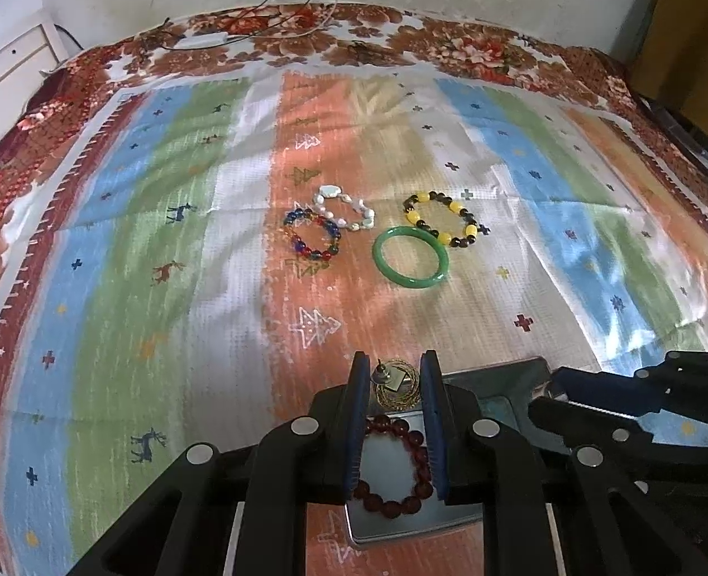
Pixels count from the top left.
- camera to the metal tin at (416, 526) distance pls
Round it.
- Around 19 cm
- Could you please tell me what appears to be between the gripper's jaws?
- A gold-coloured piece of jewellery
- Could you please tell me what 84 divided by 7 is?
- It is 12
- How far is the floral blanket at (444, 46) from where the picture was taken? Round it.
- Around 72 cm
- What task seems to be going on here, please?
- The gripper seems to be sorting jewellery into or out of a metal tray.
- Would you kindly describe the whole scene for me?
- A black gripper reaches over a colourful striped cloth that lies on top of a floral one. Several bracelets, including beaded ones and a smooth green bangle, are laid out on the cloth. A grey metal tray with a dark red beaded bracelet sits near the gripper.
